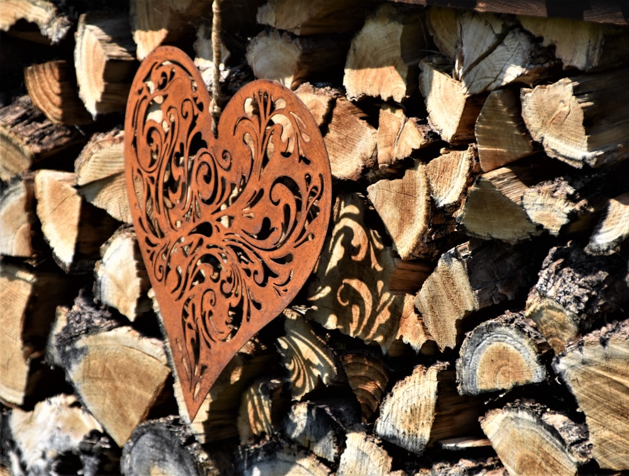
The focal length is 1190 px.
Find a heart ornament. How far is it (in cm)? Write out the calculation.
Position in the image: (220, 208)
Edge pixels: (182, 51), (195, 414)
Size in pixels = √((195 - 182)² + (414 - 51)²) = 363 px
Physical size ≈ 40.7 cm
Depth = focal length × physical size / size in pixels = 1190 × 40.7 / 363 = 133.4 cm
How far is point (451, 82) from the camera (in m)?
1.178
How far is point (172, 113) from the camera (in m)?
1.395
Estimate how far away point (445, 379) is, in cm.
124.4
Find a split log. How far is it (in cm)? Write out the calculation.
Position in the image: (360, 283)
Edge pixels: (334, 205), (388, 349)
Size in pixels = √((388 - 334)² + (349 - 205)²) = 154 px
Physical size ≈ 16.7 cm
Depth = focal length × physical size / size in pixels = 1190 × 16.7 / 154 = 129.0 cm
